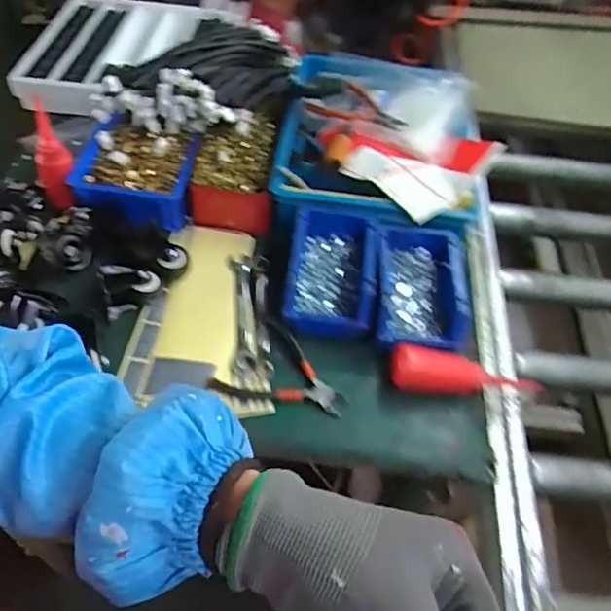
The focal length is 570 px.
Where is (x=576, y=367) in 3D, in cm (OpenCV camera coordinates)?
(36.2, 8.2, 75.8)

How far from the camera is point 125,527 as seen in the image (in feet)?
0.864

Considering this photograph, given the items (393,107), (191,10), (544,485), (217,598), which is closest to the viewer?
(544,485)

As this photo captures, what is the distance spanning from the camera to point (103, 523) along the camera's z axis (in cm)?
26.2

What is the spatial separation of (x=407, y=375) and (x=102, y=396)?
0.408 meters

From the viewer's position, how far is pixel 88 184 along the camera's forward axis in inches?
29.72

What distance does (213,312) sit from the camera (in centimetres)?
74.9

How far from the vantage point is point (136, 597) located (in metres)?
0.290

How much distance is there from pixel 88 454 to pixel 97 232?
49.9cm

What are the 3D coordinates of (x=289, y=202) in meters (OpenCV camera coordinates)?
(-0.021, -0.134, 0.740)

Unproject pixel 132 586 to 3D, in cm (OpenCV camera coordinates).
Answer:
(-8.4, 13.7, 27.8)

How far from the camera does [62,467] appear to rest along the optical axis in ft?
0.936

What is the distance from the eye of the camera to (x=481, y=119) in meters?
1.103

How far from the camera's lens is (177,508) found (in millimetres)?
269

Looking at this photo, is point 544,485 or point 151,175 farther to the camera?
point 151,175

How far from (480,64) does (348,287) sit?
960 mm

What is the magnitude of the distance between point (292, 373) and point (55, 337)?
14.27 inches

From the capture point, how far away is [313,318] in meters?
0.679

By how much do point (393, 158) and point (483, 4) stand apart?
2.450 ft

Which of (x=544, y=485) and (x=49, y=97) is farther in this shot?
(x=49, y=97)

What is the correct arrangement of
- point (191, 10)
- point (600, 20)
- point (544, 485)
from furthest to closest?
point (600, 20)
point (191, 10)
point (544, 485)

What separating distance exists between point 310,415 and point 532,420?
55.3 centimetres

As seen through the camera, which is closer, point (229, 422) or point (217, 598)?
point (229, 422)
